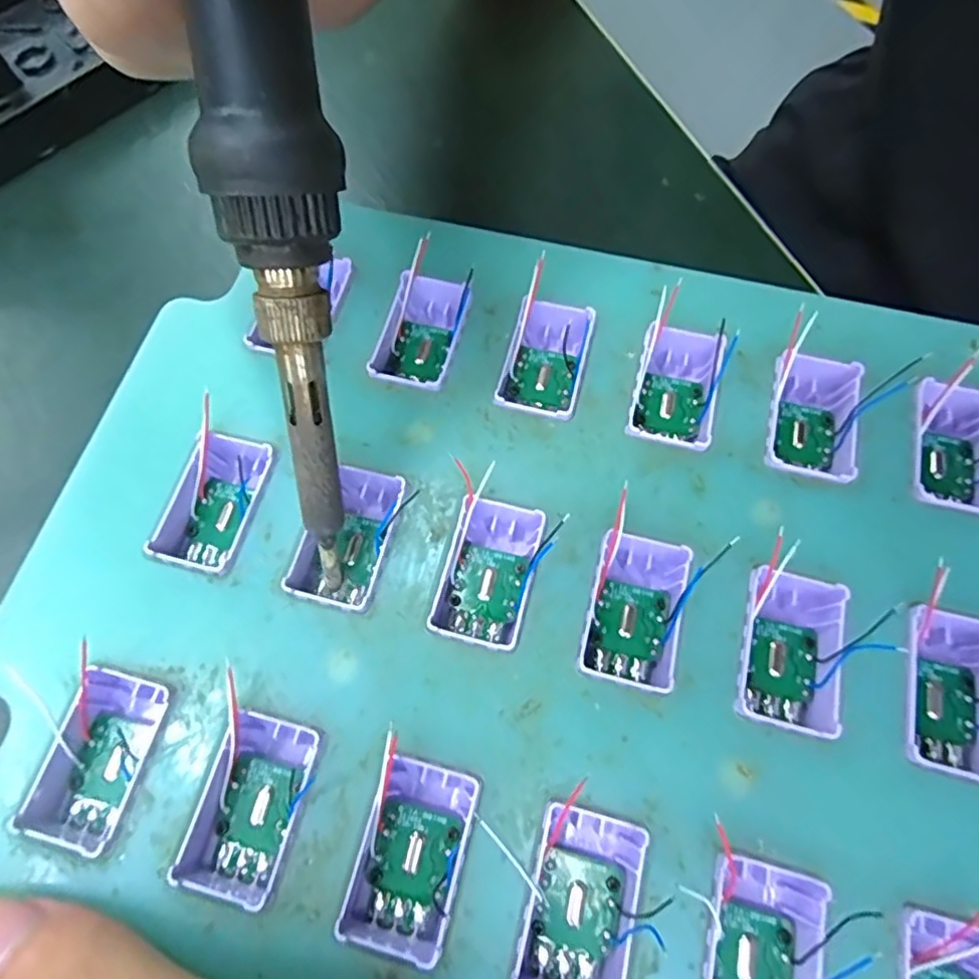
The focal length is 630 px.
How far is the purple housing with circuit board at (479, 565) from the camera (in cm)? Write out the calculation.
Edges: (508, 503), (470, 643)
Real size ≈ 3.2 cm
Apparent size = √((508 - 470)² + (643 - 503)²) = 145 px
Distance = focal length × real size / apparent size = 630 × 3.2 / 145 = 13.9 cm
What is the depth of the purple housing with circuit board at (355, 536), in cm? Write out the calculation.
Edges: (371, 471), (321, 604)
Real size ≈ 3.2 cm
Apparent size = √((371 - 321)² + (604 - 471)²) = 142 px
Distance = focal length × real size / apparent size = 630 × 3.2 / 142 = 14.2 cm
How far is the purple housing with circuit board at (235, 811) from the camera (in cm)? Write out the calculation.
Edges: (283, 719), (213, 898)
Real size ≈ 3.8 cm
Apparent size = √((283 - 213)² + (898 - 719)²) = 192 px
Distance = focal length × real size / apparent size = 630 × 3.8 / 192 = 12.5 cm
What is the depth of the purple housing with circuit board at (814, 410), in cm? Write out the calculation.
Edges: (814, 356), (814, 477)
Real size ≈ 2.9 cm
Apparent size = 477 - 356 = 121 px
Distance = focal length × real size / apparent size = 630 × 2.9 / 121 = 15.1 cm
